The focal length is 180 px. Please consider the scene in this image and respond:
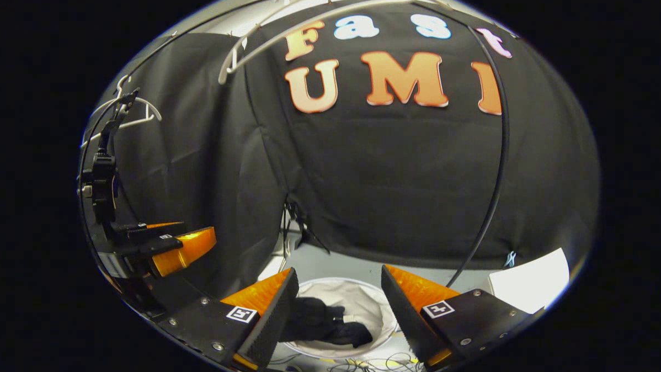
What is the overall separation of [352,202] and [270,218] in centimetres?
56.9

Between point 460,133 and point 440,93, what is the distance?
22.5 centimetres

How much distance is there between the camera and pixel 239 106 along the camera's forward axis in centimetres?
85.5

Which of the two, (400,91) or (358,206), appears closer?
(400,91)

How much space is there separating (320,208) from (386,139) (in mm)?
639

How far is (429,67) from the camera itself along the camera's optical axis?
1.680ft

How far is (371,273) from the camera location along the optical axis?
3.117 feet

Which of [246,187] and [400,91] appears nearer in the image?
[400,91]

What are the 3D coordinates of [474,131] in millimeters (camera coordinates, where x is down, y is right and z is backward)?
(-286, 647, -566)

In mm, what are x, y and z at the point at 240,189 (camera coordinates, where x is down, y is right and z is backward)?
(19, -530, -950)

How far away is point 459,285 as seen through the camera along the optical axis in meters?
0.66

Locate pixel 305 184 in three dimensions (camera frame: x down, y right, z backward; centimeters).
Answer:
(-1.0, -15.7, -109.9)

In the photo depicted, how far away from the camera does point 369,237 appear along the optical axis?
1.08 meters

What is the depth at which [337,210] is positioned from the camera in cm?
108.1

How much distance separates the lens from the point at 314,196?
111.4cm

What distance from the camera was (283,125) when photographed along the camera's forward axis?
0.97 metres

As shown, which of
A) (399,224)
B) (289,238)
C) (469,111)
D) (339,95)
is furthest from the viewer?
(289,238)

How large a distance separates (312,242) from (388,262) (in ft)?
1.84

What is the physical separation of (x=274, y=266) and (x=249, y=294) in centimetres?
110.5

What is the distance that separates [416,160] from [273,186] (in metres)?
0.87

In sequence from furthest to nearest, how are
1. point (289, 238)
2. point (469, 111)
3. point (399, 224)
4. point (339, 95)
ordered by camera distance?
point (289, 238), point (399, 224), point (339, 95), point (469, 111)

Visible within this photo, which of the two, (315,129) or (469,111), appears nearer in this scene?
(469,111)

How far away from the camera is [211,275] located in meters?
0.78
